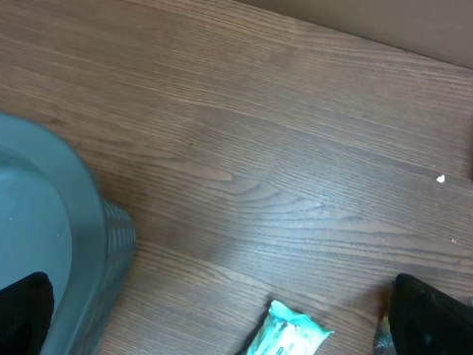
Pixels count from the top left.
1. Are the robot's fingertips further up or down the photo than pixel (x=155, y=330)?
up
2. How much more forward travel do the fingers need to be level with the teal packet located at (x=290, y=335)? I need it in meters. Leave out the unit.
0.192
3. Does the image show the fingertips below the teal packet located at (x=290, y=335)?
no
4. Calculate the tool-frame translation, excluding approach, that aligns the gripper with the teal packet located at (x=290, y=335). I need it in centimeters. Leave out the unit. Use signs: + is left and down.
[-8.9, 26.7]
